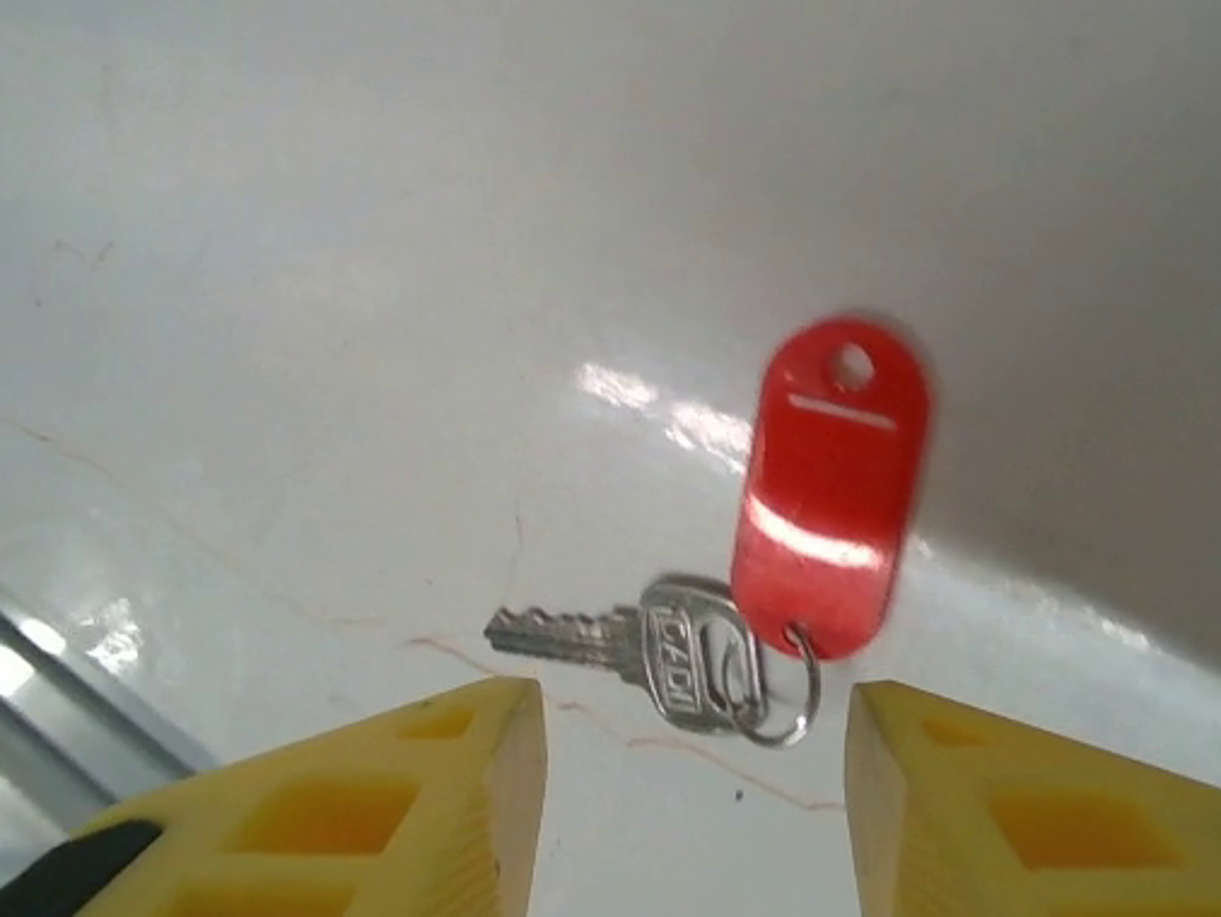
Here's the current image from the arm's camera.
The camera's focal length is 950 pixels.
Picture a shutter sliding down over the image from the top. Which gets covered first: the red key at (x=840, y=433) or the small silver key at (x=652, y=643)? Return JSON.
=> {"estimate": "the red key"}
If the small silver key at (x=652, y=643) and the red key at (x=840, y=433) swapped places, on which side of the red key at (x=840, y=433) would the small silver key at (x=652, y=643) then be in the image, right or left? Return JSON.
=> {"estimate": "right"}
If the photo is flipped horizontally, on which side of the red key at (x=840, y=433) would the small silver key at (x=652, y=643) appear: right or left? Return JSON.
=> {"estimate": "right"}
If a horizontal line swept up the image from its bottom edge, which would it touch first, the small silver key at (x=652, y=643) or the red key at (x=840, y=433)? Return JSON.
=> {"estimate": "the small silver key"}
